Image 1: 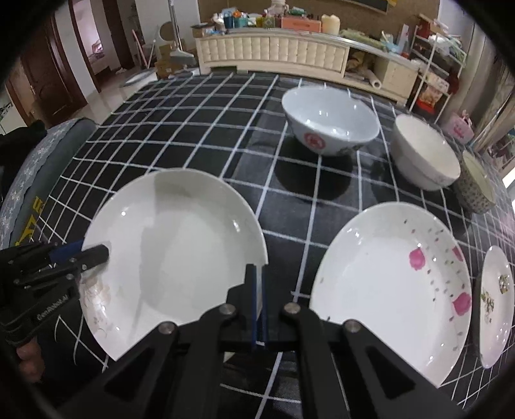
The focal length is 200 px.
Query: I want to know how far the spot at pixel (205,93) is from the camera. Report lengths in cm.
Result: Maybe 31.2 centimeters.
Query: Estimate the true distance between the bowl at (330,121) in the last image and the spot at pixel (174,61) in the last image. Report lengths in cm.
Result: The distance is about 170.8 centimeters.
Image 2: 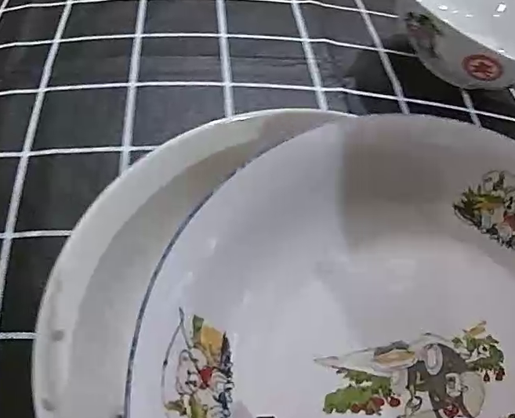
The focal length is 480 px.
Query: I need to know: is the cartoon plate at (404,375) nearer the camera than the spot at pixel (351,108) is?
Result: yes
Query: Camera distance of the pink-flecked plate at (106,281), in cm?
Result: I'd estimate 14.5 centimeters.
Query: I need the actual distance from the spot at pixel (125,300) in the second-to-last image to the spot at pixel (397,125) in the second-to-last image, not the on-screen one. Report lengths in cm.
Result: Straight line: 34.9 centimeters.
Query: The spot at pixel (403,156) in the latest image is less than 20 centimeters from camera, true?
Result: yes
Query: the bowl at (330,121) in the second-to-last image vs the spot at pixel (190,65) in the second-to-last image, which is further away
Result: Looks like the spot at pixel (190,65) in the second-to-last image.
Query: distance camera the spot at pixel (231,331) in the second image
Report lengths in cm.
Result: 13.0 centimeters or so.
